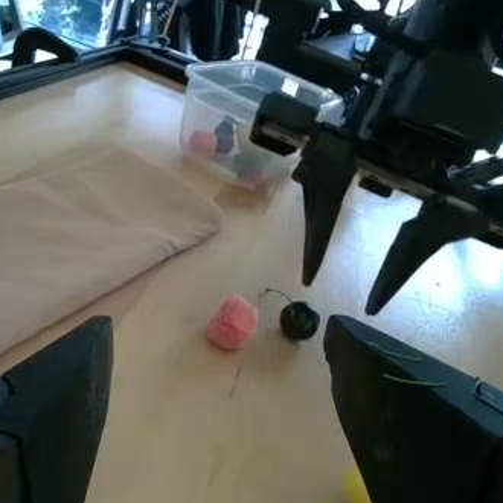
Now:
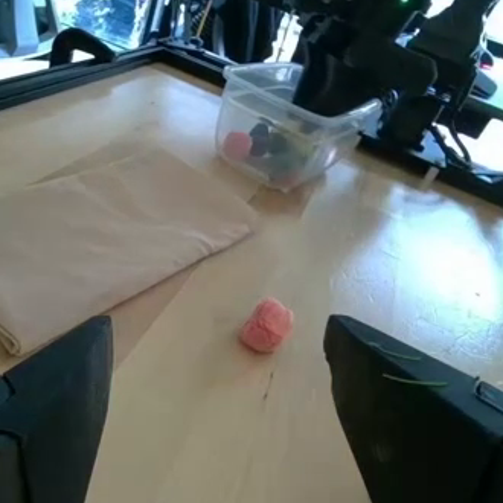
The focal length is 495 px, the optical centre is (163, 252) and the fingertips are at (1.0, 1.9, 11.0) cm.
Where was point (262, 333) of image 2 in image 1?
[228, 331]
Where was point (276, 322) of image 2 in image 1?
[241, 319]
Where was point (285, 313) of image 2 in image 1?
[250, 310]
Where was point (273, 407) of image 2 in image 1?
[240, 404]
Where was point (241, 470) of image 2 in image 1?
[210, 468]
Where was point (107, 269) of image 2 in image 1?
[71, 271]
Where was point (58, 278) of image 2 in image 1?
[21, 282]
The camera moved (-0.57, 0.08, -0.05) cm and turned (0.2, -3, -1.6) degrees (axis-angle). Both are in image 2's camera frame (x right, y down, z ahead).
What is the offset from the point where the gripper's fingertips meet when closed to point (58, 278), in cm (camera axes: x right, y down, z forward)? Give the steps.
Match in image 1: (21, 282)
Lens distortion: small
With the camera's turn undone = (21, 282) rotated by (-0.2, 3, 1.6) degrees = (48, 280)
Disparity in x = 48 − 58 = -10 px
Pixels from centre = 48 − 163 = -115 px
Depth = (focal length × move right − pixels from centre × move ahead) / disparity = (495 × (-0.57) − (-115) × (-0.05)) / (-10) = (-282.15 − 5.75) / (-10) = -287.9 / (-10) = 28.8 cm
Right of the camera = (x − centre x) × depth / focal length = (58 − 163) × 28.8 / 495 = -6.1 cm
Down from the camera = (y − centre y) × depth / focal length = (278 − 252) × 28.8 / 495 = 1.5 cm
Offset = (right, down, depth) − fingertips = (-6.1, 1.5, 28.8) − (1.0, 1.9, 11.0) = (-7.1, -0.4, 17.8) cm
Would closing now pinch that exact spot? no
